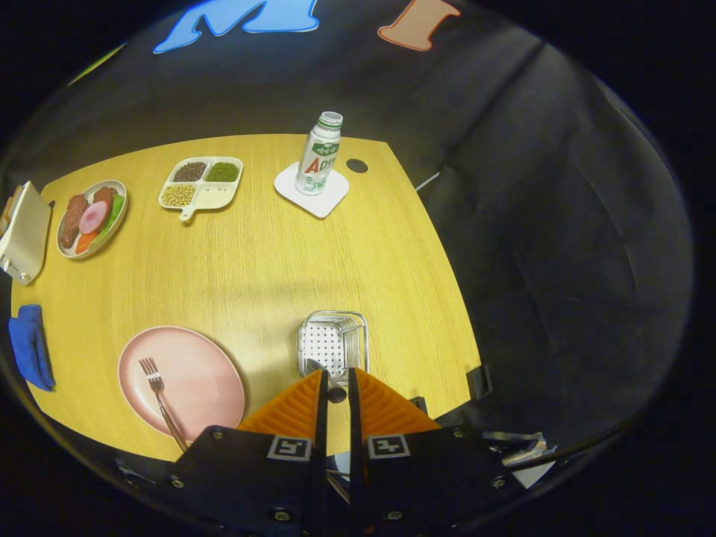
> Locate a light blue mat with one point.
I'd need a view that shows the light blue mat, and this one doesn't.
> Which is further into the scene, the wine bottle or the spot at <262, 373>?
I'd need a view that shows the wine bottle, and this one doesn't.
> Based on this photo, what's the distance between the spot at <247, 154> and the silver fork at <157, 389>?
I get 23.8 inches.
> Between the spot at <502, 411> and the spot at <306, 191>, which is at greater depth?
I'd go with the spot at <502, 411>.
